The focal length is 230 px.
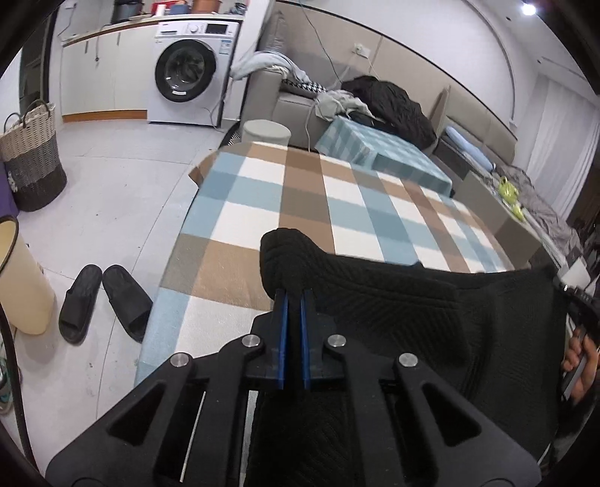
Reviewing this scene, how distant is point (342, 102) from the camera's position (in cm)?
137.4

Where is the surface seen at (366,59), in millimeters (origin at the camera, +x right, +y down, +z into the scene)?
(705, -1728, 1682)

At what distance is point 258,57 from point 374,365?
66.58 inches

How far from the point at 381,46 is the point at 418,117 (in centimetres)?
92.4

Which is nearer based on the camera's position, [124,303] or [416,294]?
[416,294]

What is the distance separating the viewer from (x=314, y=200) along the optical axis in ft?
1.137

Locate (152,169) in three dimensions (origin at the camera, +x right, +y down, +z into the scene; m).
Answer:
(-0.853, -0.407, 1.156)

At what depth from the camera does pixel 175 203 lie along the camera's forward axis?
1.005 metres

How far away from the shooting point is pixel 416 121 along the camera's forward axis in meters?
1.523

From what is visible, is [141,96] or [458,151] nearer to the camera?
[141,96]

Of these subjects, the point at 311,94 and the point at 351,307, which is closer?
the point at 351,307

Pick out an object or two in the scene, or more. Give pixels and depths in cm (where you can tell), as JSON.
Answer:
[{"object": "black garment", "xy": [394, 299]}, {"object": "checked tabletop", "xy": [300, 195], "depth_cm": 34.5}]

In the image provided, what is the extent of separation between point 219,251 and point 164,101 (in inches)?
78.33

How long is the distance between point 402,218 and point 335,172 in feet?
0.515

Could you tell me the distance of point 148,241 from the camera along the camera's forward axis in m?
0.808

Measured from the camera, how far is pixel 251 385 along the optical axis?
0.208ft

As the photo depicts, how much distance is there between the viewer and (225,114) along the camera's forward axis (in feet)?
5.536

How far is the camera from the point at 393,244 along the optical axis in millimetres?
325
